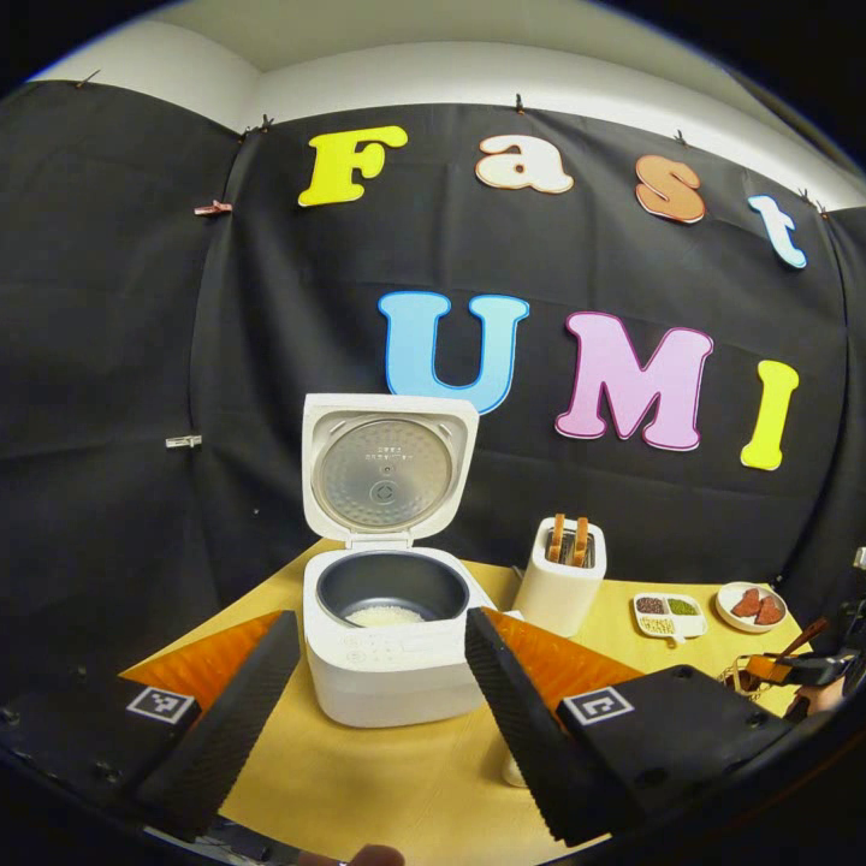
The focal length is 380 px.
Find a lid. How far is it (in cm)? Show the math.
Position in the image: (389, 443)
Endpoints: (301, 465), (467, 473)
Size in pixels = √((467 − 301)² + (473 − 465)²) = 166 px
True size ≈ 24.7 cm
Depth = focal length × true size / size in pixels = 380 × 24.7 / 166 = 56.5 cm
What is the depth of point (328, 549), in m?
0.88
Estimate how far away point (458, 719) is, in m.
0.36
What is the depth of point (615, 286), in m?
0.66
